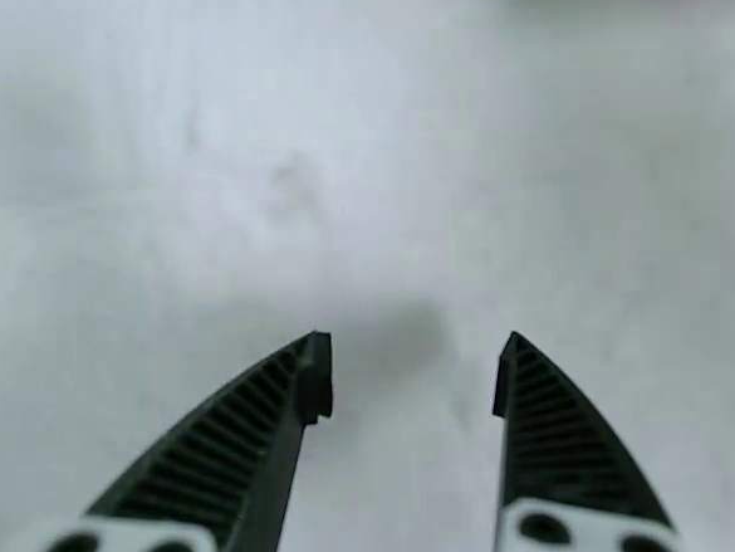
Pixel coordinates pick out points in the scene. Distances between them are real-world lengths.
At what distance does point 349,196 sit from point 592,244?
6.4cm

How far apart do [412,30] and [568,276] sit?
7.8cm

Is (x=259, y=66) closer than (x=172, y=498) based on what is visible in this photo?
No

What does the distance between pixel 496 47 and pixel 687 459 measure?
4.50 inches

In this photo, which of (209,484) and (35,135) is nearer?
(209,484)

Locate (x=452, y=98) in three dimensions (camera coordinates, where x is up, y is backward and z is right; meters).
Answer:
(0.048, -0.153, 0.023)

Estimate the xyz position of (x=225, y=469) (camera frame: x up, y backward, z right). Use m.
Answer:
(-0.030, -0.089, -0.022)

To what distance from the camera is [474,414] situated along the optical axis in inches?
5.64

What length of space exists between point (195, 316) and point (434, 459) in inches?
2.87

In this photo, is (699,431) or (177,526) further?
(699,431)

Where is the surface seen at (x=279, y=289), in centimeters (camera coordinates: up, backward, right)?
(-0.4, -15.1, -2.4)

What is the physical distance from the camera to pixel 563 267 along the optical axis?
145mm

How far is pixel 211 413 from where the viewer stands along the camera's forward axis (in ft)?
0.33

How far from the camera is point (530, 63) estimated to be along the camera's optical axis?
152 mm

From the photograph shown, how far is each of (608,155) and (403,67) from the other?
5.9 centimetres

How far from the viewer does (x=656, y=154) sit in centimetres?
14.6

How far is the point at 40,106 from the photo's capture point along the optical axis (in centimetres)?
16.4

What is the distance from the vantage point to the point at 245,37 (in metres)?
0.16

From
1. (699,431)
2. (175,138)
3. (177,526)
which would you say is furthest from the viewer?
(175,138)

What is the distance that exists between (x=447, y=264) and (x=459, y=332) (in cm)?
1.8

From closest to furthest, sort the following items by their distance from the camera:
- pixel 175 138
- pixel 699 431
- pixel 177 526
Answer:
pixel 177 526 < pixel 699 431 < pixel 175 138

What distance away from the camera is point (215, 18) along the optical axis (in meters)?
0.16

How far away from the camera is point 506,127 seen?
15.0cm
